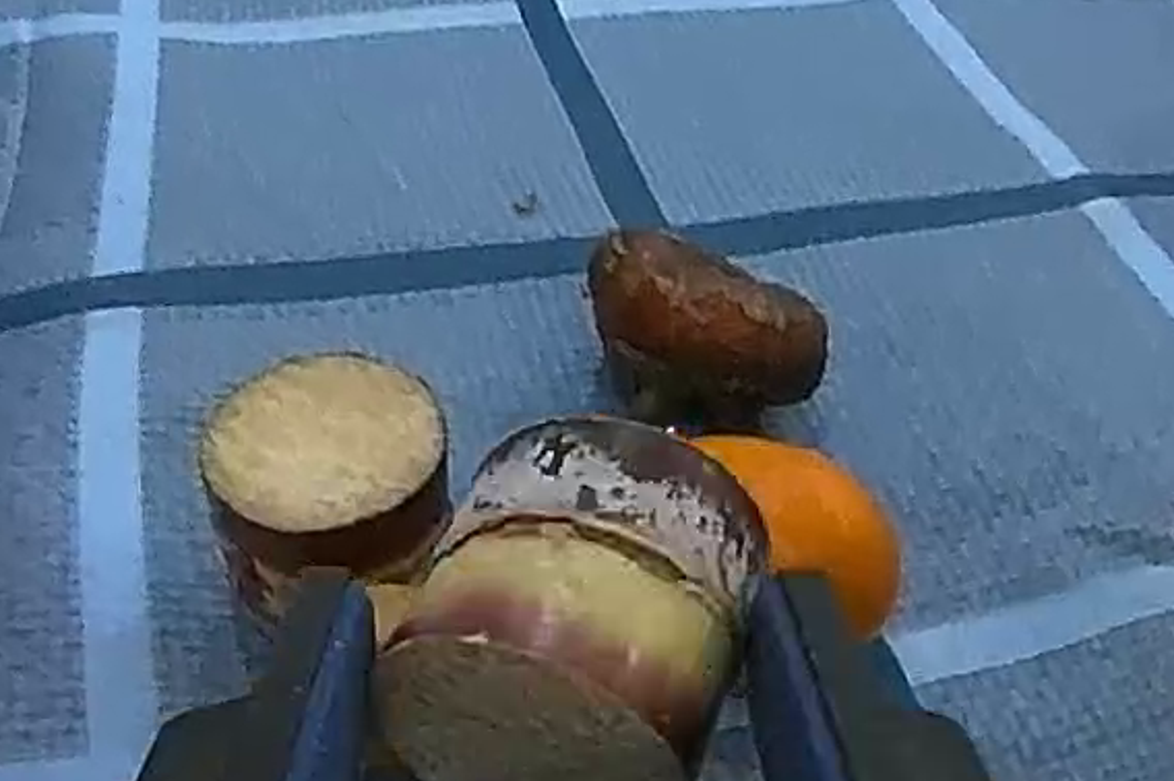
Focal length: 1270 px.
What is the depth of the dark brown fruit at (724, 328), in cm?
20.3
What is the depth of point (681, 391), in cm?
20.4
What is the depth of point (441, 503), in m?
0.169
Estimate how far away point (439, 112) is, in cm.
28.9
